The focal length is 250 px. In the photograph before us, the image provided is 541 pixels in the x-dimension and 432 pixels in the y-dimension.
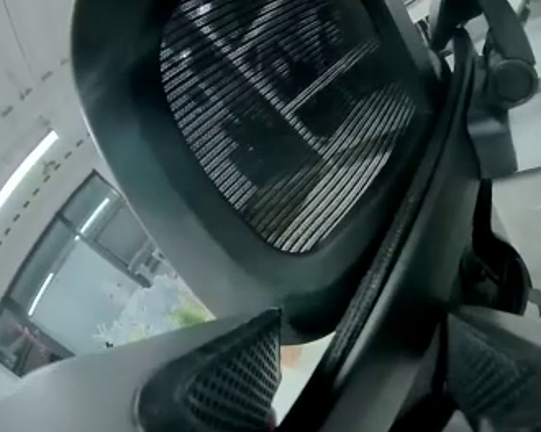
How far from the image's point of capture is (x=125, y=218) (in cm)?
415.5

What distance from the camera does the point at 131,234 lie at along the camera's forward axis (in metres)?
4.198

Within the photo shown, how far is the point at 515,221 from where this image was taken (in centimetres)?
81.9

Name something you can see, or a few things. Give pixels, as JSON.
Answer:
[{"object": "backrest", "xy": [266, 102]}, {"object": "dark frame strut", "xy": [390, 264]}]

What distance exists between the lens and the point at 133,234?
4.213 metres

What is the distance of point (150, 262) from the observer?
4.272 metres

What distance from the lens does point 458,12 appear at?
0.164 metres

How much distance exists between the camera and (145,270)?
422.5cm
